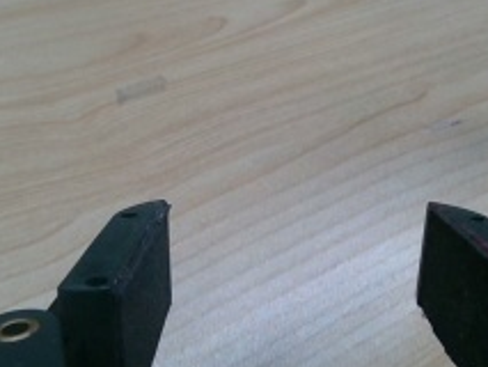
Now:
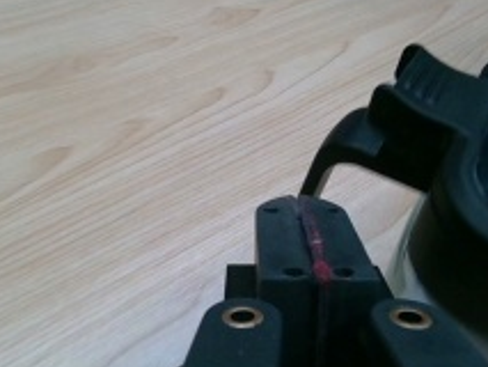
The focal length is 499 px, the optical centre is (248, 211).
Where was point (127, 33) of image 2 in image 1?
out of view
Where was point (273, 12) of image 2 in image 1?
out of view
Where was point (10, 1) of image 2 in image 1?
out of view
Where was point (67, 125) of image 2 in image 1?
out of view
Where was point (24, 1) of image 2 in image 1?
out of view
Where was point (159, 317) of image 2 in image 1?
[398, 100]
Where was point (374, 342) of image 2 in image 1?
on the gripper
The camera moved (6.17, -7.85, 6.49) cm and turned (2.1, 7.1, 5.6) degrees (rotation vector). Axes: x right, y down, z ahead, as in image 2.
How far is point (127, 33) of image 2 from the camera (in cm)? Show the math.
Same point in image 1: out of view, so can't triangulate
Depth by eye ≈ 28.4 cm
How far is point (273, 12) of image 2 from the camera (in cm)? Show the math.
Same point in image 1: out of view, so can't triangulate
Depth by eye ≈ 32.2 cm
